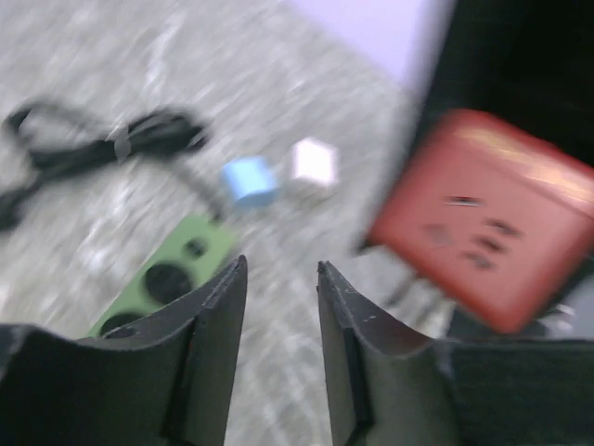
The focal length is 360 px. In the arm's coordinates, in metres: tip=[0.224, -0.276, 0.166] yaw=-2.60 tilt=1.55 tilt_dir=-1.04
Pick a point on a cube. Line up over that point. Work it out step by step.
Cube: pixel (248, 178)
Where the gripper would land: (206, 372)
Error right in the image ≈ 0.006 m
Error up in the image ≈ 0.174 m
Image right, in the arm's axes = (cos(yaw), sin(yaw)) = (cos(-2.60), sin(-2.60)) = (-0.857, -0.516)
Image up, in the arm's axes = (-sin(yaw), cos(yaw)) = (0.516, -0.857)
Move = error right × image right + error up × image up = 0.006 × (-0.857, -0.516) + 0.174 × (0.516, -0.857) = (0.085, -0.152) m
Target = tip + move = (0.224, -0.276) + (0.085, -0.152) = (0.309, -0.428) m
Distance to move = √(0.085² + (-0.152)²) = 0.174 m
Lined up before moving (within 0.02 m)? 0.174 ≥ 0.02, so no
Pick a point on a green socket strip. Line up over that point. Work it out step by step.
Green socket strip: pixel (190, 255)
Where the gripper would land: (206, 372)
Error right in the image ≈ -0.031 m
Error up in the image ≈ 0.075 m
Image right, in the arm's axes = (cos(yaw), sin(yaw)) = (cos(-2.60), sin(-2.60)) = (-0.857, -0.516)
Image up, in the arm's axes = (-sin(yaw), cos(yaw)) = (0.516, -0.857)
Move = error right × image right + error up × image up = -0.031 × (-0.857, -0.516) + 0.075 × (0.516, -0.857) = (0.065, -0.048) m
Target = tip + move = (0.224, -0.276) + (0.065, -0.048) = (0.289, -0.324) m
Distance to move = √(0.065² + (-0.048)²) = 0.081 m
Lined up before moving (within 0.02 m)? 0.081 ≥ 0.02, so no
